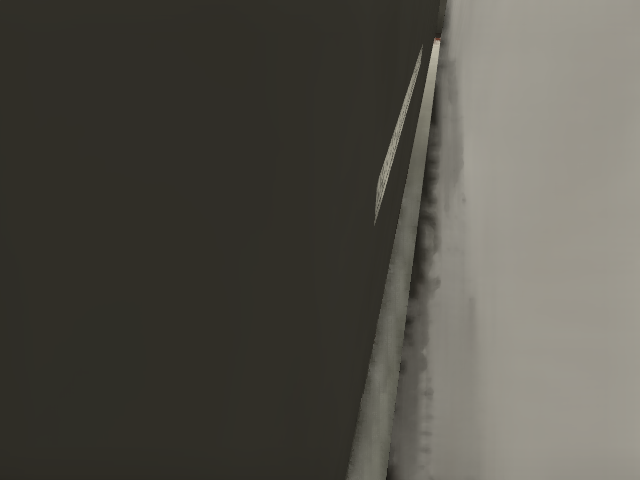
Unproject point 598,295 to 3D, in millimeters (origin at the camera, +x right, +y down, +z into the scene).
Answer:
(77, 15, 87)

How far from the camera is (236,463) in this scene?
6.48 inches

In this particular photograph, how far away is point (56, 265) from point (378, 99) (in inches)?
17.79

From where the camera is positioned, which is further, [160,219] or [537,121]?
[537,121]

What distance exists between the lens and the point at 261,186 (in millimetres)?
144

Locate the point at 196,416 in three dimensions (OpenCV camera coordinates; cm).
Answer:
(-4.8, 6.8, 12.2)

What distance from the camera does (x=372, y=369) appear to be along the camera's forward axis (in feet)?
4.158

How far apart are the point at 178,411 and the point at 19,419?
0.181 feet

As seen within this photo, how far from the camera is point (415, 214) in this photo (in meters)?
2.021

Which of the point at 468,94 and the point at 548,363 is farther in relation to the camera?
the point at 468,94

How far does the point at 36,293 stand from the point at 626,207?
0.450 ft

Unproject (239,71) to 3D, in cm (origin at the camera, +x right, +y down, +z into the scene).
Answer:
(-2.9, -6.1, 11.4)

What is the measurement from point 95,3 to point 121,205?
0.041 meters

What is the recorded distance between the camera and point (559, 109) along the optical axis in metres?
0.132

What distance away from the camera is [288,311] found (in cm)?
20.8

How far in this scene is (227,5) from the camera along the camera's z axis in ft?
0.337

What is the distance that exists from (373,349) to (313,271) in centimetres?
118.9

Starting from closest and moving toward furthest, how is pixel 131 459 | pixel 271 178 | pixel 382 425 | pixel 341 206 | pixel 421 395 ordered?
pixel 131 459, pixel 271 178, pixel 341 206, pixel 421 395, pixel 382 425

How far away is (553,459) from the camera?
96 millimetres

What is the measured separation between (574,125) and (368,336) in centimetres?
93.4

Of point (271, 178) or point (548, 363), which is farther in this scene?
point (271, 178)

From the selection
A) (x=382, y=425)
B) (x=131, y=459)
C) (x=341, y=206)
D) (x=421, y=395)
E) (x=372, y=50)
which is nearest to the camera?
(x=131, y=459)

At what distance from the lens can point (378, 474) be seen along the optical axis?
100.6 cm
